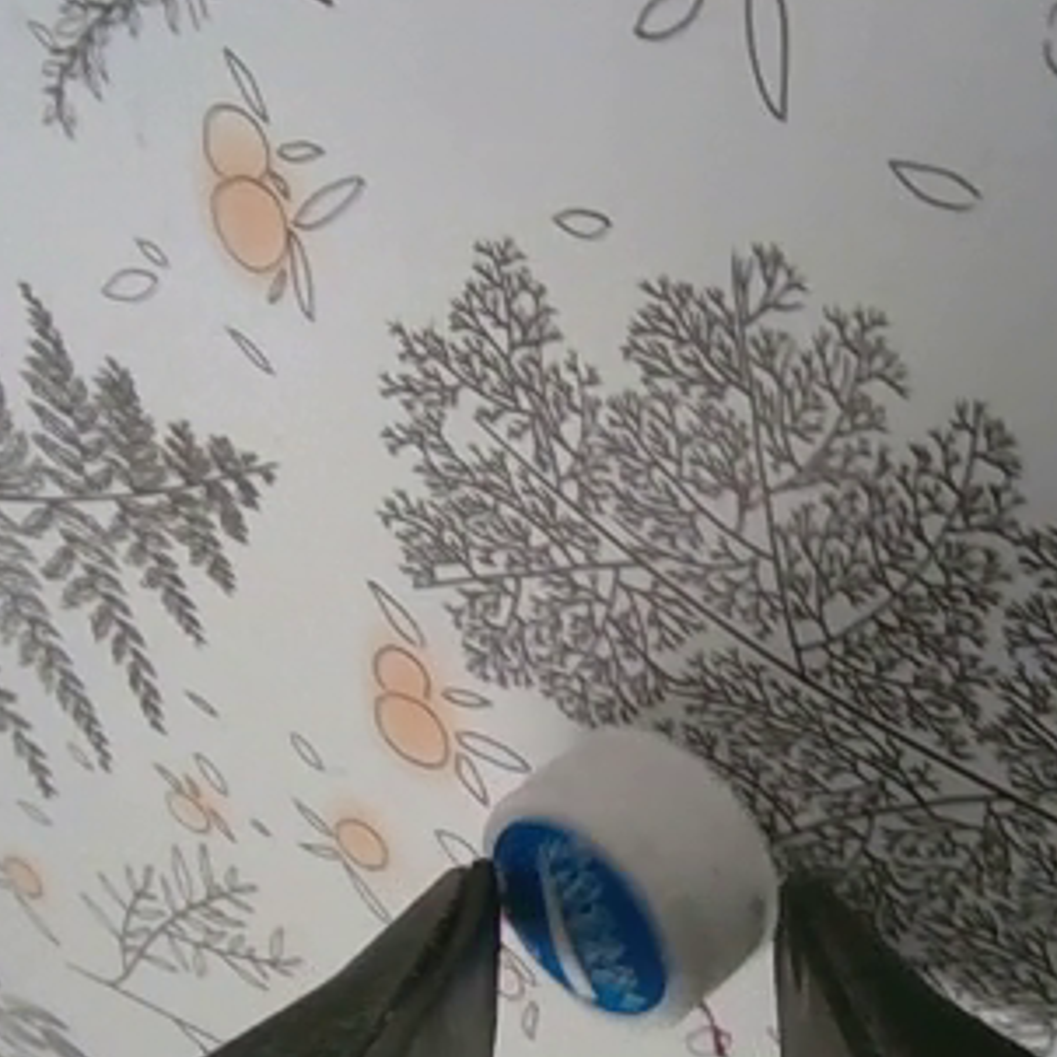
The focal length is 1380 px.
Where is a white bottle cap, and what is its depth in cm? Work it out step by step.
Location: (628, 855)
Endpoints: (544, 769), (721, 981)
Span in the image = sqrt((721 - 544)^2 + (981 - 769)^2) = 276 px
Physical span ≈ 2.9 cm
Depth = focal length * physical span / span in the image = 1380 * 2.9 / 276 = 14.5 cm
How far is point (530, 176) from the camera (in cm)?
12.4
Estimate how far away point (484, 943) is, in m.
0.133
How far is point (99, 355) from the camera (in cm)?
16.4
